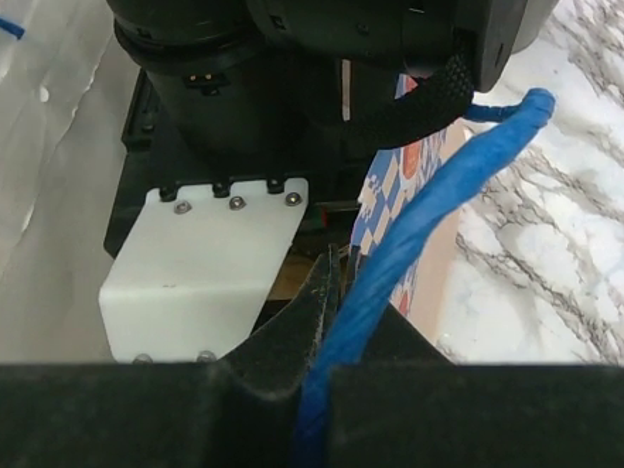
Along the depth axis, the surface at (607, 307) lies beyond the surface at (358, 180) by 24 centimeters.
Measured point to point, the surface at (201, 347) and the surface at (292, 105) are 9 centimeters apart.
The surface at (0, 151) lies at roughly 23 centimeters from the camera.
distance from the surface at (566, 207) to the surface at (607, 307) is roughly 9 centimeters
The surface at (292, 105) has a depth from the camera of 20 centimeters.
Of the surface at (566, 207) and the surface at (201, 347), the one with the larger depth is the surface at (566, 207).
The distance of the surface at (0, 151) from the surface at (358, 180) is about 14 centimeters.
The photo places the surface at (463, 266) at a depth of 46 centimeters.
